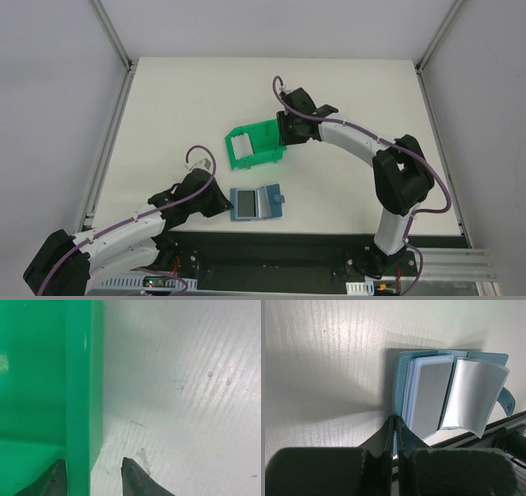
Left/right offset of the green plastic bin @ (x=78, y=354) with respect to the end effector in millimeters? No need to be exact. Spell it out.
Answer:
Left six millimetres.
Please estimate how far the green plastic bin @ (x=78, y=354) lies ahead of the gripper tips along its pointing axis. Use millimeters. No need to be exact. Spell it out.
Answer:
Eighteen millimetres.
